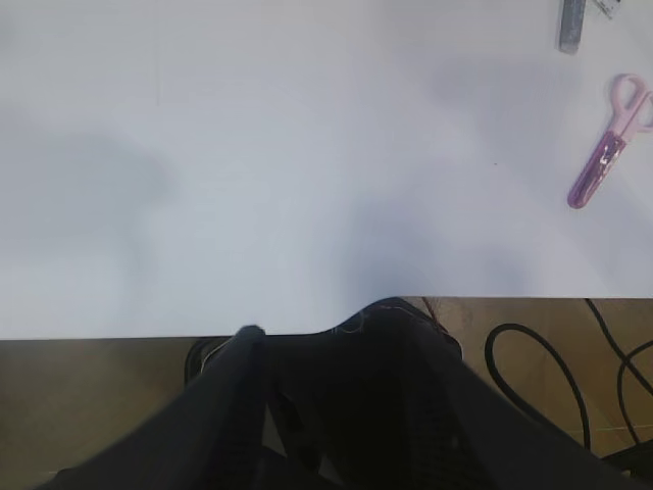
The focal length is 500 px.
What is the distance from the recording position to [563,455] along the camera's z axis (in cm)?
6.9

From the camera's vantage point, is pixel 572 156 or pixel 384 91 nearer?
pixel 384 91

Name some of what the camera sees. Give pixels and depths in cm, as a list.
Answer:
- floor [510, 357]: 141.5 cm
- grey glue pen [571, 25]: 39.0 cm

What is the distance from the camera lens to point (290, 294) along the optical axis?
0.335 metres

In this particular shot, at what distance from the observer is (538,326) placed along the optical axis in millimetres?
1404

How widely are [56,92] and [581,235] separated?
1.258ft

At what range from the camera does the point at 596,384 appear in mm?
1447

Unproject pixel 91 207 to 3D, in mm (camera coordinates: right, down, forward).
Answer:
(-142, -12, 304)

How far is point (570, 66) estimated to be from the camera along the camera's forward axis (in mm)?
400

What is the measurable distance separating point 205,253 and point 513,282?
0.229m

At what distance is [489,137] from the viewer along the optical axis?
380mm

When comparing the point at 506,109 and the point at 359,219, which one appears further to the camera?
the point at 506,109

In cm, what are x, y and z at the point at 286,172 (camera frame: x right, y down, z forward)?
(-2.8, -3.8, 33.7)

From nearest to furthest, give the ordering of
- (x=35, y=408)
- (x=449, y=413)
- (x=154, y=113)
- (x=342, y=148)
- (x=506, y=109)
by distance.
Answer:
(x=449, y=413), (x=154, y=113), (x=342, y=148), (x=506, y=109), (x=35, y=408)

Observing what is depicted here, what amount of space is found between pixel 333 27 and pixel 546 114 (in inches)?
7.07

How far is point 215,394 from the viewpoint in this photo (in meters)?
0.086

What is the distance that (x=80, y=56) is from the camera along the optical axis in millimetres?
305

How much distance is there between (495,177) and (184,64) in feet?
0.770
